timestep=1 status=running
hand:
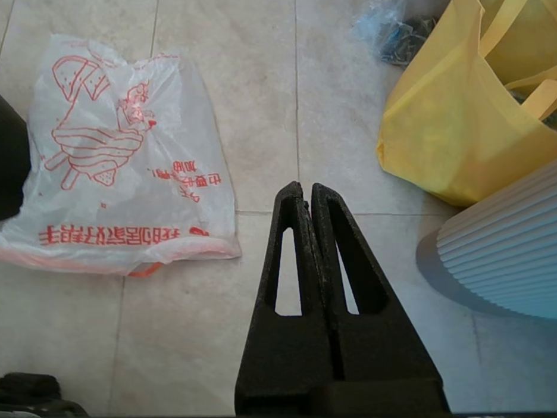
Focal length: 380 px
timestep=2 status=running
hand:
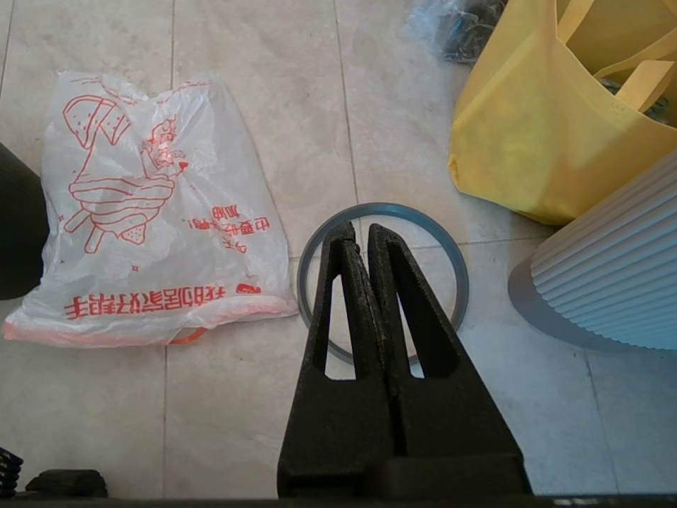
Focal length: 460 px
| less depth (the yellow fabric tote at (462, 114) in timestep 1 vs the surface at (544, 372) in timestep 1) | yellow fabric tote at (462, 114) in timestep 1 |
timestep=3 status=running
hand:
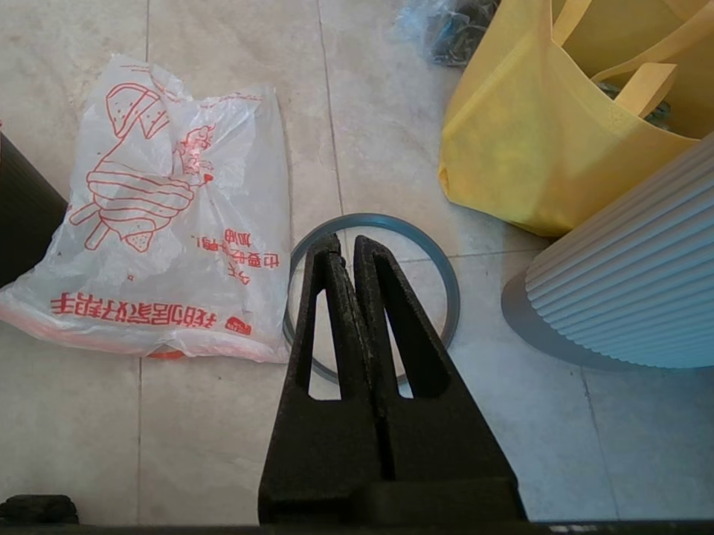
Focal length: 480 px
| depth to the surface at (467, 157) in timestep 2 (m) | 0.698 |
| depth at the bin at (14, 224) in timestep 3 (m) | 0.510 |
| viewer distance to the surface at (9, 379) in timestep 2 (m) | 0.637 |
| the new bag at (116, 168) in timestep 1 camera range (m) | 0.609 |
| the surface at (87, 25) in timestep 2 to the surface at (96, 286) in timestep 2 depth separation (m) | 0.279 |
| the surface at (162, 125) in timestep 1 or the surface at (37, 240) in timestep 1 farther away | surface at (162, 125) in timestep 1 |
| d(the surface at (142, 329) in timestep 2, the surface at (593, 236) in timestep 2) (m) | 0.544 |
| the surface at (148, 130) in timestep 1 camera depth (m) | 0.659 |
